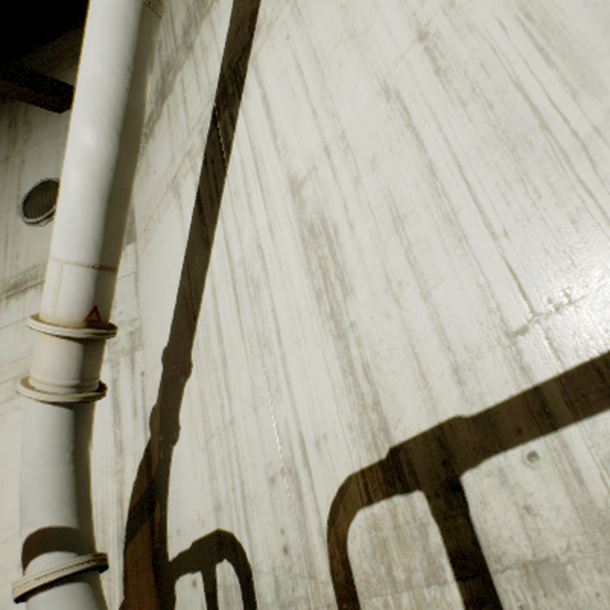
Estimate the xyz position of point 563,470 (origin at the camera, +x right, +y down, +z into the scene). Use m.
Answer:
(0.95, 0.61, 1.74)

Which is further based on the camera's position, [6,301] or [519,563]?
[6,301]

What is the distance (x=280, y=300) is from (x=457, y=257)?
1494 mm

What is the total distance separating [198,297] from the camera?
461 centimetres

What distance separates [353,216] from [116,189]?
1955 mm

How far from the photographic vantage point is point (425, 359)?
7.64 feet

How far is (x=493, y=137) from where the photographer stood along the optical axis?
7.18 feet

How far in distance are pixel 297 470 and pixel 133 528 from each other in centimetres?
266

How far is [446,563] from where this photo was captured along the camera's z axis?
6.82 ft

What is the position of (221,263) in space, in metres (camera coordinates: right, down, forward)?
(-0.73, -0.35, 4.31)

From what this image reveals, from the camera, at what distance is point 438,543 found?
6.97ft

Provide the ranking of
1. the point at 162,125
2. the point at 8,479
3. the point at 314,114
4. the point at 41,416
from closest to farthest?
the point at 314,114, the point at 41,416, the point at 8,479, the point at 162,125

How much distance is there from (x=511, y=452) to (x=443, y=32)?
210 cm

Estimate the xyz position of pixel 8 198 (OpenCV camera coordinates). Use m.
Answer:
(-4.63, -1.66, 7.84)

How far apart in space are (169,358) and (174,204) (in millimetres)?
1725

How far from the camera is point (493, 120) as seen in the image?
2.20 m

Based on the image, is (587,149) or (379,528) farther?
(379,528)

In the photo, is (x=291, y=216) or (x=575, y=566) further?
(x=291, y=216)

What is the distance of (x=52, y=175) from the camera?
7688 mm

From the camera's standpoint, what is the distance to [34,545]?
143 inches

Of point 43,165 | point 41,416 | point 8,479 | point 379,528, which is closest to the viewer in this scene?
point 379,528

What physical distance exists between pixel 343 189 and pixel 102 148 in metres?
1.88

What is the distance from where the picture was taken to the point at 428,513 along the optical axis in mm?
2192
